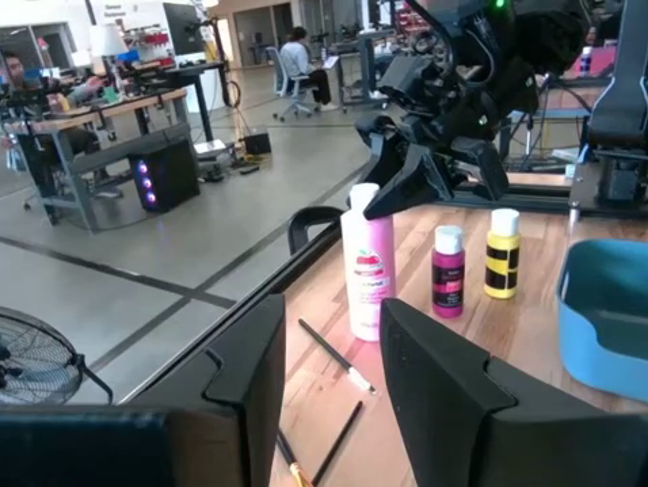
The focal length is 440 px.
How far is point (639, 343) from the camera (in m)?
0.397
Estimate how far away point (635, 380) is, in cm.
32.7
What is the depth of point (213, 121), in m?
5.396
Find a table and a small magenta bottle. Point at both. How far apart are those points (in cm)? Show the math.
Table: pixel (326, 385), depth ≈ 41.4 cm
Small magenta bottle: pixel (446, 271), depth ≈ 45.5 cm
Offset across the image ≈ 16.6 cm
Depth offset = 45.5 - 41.4 = 4.1 cm
Total distance = √(offset across the image² + depth offset²) = √(16.6² + 4.1²) = 17.1 cm
